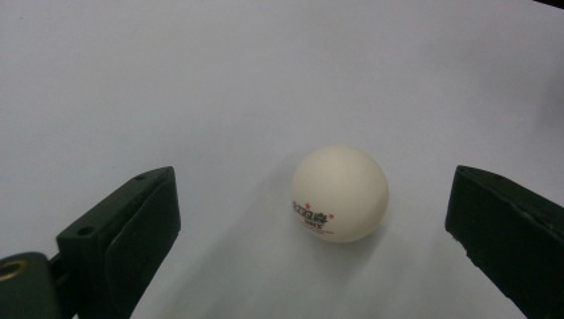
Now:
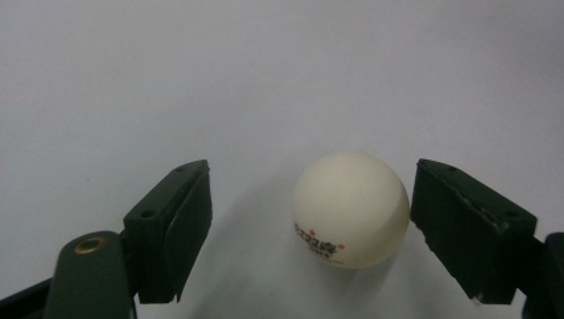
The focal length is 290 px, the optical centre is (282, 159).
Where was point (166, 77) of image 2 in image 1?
[186, 90]
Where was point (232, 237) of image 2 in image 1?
[239, 220]
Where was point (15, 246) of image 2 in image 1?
[55, 220]
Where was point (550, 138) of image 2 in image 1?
[515, 151]
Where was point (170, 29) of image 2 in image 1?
[190, 52]
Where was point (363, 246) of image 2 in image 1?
[349, 218]
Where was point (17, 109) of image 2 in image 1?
[59, 111]
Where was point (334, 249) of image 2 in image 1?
[325, 218]
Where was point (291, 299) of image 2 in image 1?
[289, 272]
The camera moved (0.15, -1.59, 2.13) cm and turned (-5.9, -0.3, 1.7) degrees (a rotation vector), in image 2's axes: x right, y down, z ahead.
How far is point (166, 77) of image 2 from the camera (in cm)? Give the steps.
Same point in image 1: (186, 90)
Lens distortion: small
Corrected for the turn = (186, 90) rotated by (5.9, 0.3, -1.7) degrees = (182, 61)
Parallax in x = 182 - 166 = 16 px
Pixels from centre = 182 - 282 = -100 px
Depth = (focal length * move right - pixels from centre * move ahead) / parallax = (290 * 0.15 - (-100) * 2.13) / 16 = (43.5 - (-213)) / 16 = 256.5 / 16 = 16.0 cm
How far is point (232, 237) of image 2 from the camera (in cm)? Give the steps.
Same point in image 1: (239, 220)
Lens distortion: small
Corrected for the turn = (239, 220) rotated by (5.9, 0.3, -1.7) degrees = (243, 191)
Parallax in y = 191 - 237 = -46 px
Pixels from centre = 191 - 159 = 32 px
Depth = (focal length * move down - pixels from centre * move ahead) / parallax = (290 * (-1.59) - 32 * 2.13) / (-46) = (-461.1 - 68.16) / (-46) = -529.26 / (-46) = 11.5 cm
